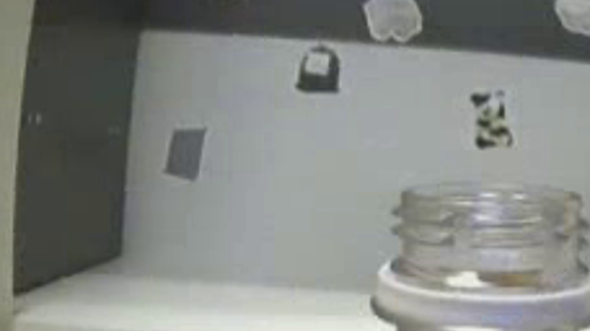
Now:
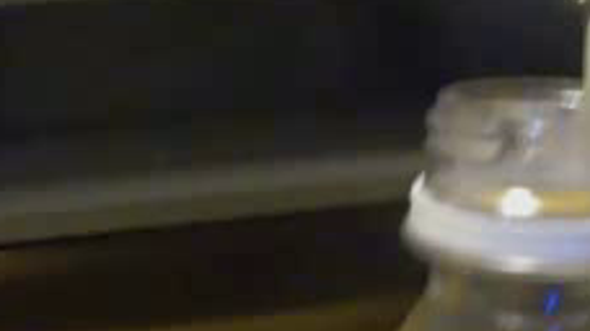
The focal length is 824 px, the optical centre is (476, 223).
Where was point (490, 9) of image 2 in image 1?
out of view
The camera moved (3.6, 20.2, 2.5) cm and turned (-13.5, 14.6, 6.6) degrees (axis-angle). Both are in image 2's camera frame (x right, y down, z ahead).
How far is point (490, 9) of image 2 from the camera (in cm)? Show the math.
Match in image 1: out of view, so can't triangulate
Depth ≈ 62.2 cm
